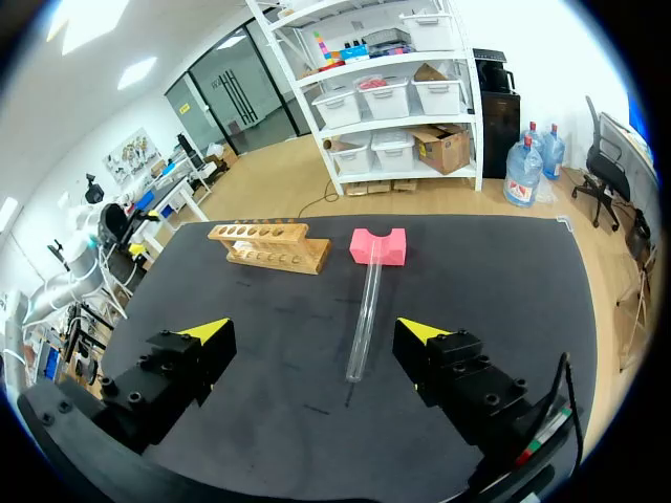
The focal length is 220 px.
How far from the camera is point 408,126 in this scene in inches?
54.19

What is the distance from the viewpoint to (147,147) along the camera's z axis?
10.800ft

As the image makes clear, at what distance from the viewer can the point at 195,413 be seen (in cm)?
24.8

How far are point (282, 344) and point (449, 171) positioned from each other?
4.936ft

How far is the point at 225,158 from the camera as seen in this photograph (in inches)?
144.81

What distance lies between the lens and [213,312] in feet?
1.289

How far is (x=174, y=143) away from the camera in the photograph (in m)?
3.829

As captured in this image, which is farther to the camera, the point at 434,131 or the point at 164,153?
the point at 164,153

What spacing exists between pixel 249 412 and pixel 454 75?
1.946 metres

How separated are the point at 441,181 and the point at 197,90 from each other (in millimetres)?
4432

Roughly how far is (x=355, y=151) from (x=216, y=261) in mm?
1312

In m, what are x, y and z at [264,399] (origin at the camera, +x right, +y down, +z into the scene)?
(-0.079, 0.218, 0.248)

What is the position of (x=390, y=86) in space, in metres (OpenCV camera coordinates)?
(0.398, -0.911, 0.994)

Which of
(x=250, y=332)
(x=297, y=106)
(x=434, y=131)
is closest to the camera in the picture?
(x=250, y=332)

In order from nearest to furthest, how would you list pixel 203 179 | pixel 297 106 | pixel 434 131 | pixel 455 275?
pixel 455 275 < pixel 434 131 < pixel 297 106 < pixel 203 179

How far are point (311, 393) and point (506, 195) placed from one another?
1.677 m

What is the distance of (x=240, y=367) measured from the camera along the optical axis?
0.967ft

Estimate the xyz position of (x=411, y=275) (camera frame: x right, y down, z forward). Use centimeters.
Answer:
(13.2, 4.5, 30.5)

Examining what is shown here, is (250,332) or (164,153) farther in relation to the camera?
(164,153)

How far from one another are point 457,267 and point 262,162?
3.334 metres

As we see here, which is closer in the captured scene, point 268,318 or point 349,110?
point 268,318

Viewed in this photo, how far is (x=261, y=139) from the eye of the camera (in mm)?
3695

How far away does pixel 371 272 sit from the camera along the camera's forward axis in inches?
12.26
